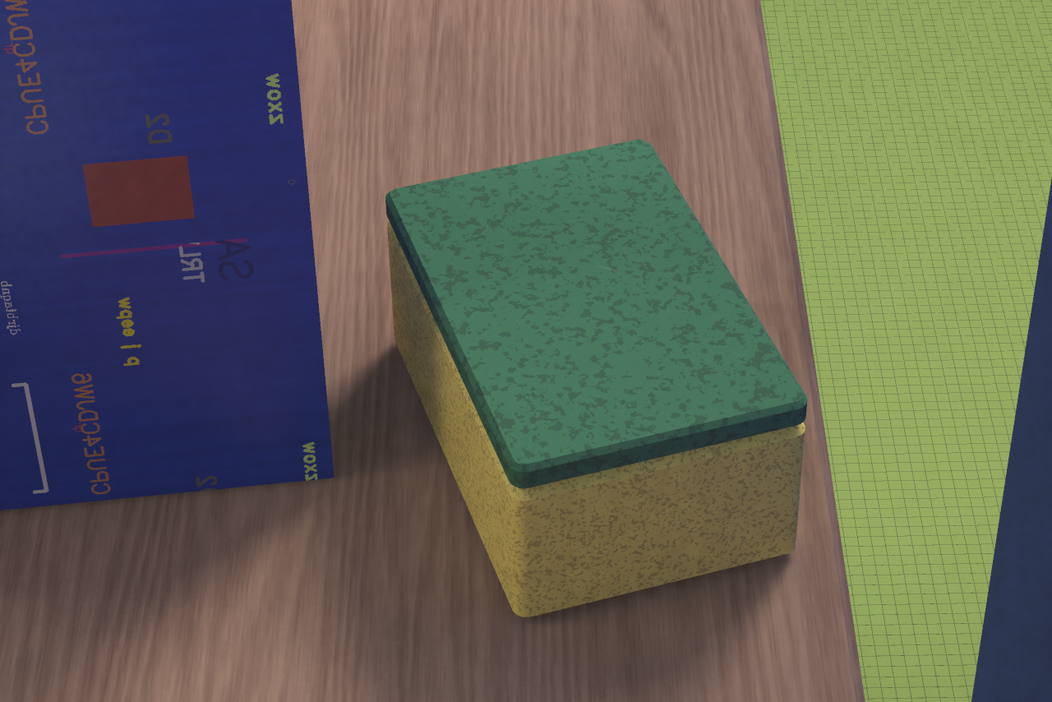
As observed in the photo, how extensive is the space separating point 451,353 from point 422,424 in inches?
1.67

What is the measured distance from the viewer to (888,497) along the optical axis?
6.014ft

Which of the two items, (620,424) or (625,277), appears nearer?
(620,424)

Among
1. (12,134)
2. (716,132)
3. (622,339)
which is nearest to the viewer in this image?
(12,134)

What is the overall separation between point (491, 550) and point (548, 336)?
1.68 inches

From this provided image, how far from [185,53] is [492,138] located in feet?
0.543

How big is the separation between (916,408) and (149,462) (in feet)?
4.821

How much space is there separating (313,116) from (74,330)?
5.65 inches

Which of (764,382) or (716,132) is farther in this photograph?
(716,132)

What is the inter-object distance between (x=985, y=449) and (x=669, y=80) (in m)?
1.315

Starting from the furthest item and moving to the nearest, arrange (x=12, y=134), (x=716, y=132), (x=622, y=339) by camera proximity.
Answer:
(x=716, y=132)
(x=622, y=339)
(x=12, y=134)

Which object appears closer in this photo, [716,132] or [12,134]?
[12,134]

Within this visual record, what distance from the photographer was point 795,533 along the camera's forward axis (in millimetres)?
474

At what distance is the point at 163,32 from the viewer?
424 mm

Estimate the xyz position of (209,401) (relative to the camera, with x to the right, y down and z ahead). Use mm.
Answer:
(-61, 10, 479)

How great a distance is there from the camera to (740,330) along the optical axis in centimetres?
46.7

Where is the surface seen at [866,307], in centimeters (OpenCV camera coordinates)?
(27.5, -3.5, 200.0)

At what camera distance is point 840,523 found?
1813 millimetres

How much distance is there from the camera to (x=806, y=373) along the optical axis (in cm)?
51.9

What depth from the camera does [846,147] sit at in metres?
2.167

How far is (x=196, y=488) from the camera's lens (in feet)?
1.617

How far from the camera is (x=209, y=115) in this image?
0.436 m

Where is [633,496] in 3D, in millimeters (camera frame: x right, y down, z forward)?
(20, 27, 452)
